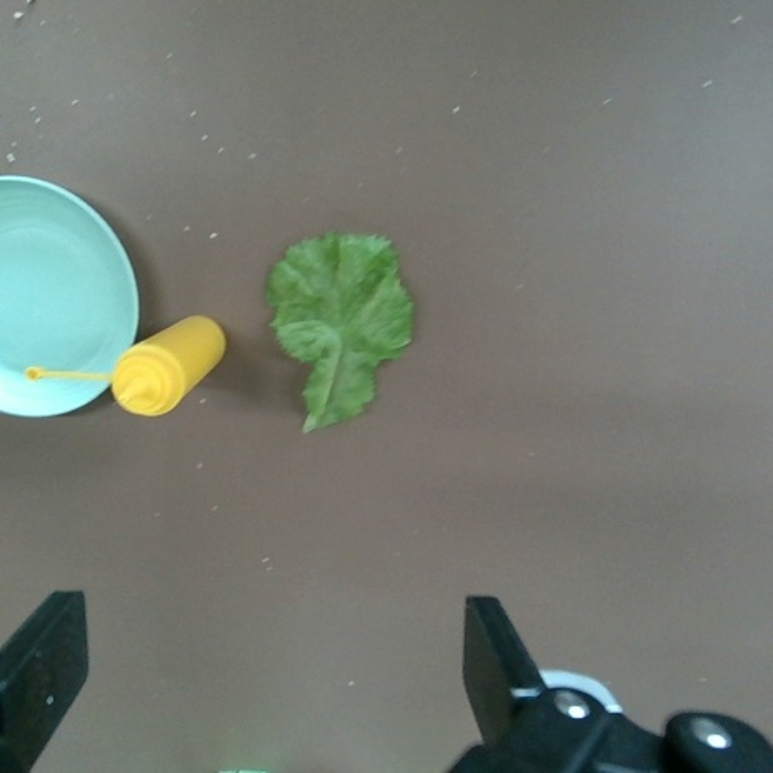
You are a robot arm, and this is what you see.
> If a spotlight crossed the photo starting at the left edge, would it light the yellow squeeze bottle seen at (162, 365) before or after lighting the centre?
before
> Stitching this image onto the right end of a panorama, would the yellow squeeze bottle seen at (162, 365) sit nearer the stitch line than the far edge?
yes
